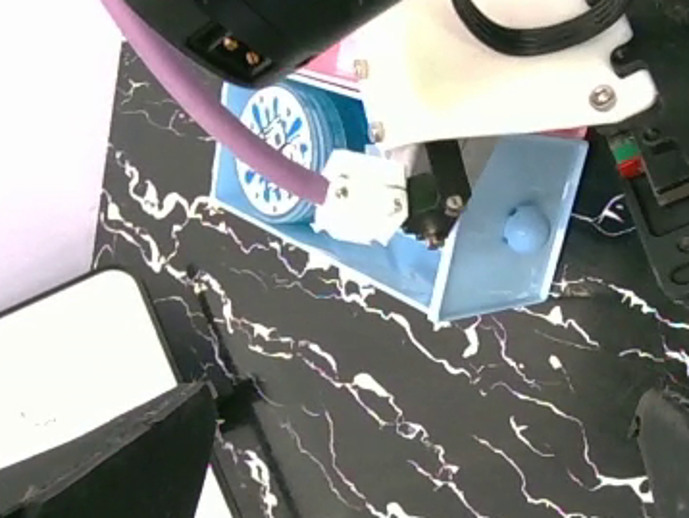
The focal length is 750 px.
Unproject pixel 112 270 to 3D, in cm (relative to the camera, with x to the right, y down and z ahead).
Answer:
(-16.6, 0.9, 56.7)

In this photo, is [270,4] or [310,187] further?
[310,187]

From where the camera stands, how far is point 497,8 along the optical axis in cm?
17.1

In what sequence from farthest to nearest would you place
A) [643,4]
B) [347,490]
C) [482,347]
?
[347,490] > [482,347] > [643,4]

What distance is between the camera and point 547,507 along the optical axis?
332mm

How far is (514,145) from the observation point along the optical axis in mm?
281

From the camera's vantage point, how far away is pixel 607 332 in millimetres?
310

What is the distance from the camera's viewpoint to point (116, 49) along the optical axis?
2.048 ft

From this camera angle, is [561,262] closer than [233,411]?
Yes

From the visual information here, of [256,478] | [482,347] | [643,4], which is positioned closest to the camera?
[643,4]

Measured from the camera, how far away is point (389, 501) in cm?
40.8

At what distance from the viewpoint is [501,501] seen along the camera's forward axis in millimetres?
351

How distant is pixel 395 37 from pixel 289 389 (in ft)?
1.065

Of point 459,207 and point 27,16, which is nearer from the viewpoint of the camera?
point 459,207

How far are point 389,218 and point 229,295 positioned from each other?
345 mm

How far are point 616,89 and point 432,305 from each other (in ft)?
0.451

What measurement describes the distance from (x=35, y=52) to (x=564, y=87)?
20.32 inches

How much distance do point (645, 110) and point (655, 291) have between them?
0.157 metres

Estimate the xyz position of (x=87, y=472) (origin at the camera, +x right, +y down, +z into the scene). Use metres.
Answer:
(-0.033, 0.028, 0.100)

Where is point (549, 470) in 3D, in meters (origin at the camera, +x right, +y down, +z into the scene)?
(0.094, 0.097, 0.332)

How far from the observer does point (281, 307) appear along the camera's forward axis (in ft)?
1.558

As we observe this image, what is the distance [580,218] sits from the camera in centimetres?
32.0
